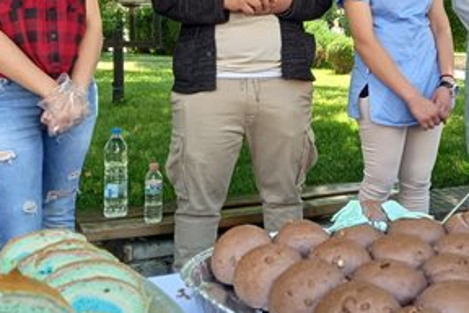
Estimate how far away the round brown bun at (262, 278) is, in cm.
106.1
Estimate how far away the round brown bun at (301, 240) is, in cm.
116.1
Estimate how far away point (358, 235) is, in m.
1.17
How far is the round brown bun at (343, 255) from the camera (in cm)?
106.1
